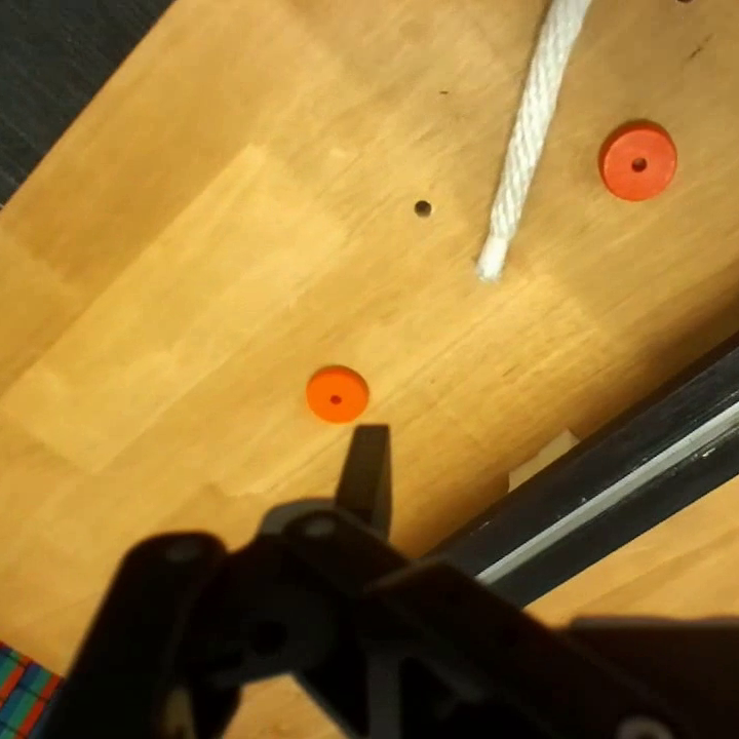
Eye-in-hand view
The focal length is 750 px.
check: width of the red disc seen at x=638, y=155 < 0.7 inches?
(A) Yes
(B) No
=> B
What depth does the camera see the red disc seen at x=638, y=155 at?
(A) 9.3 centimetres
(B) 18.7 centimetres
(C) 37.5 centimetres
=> C
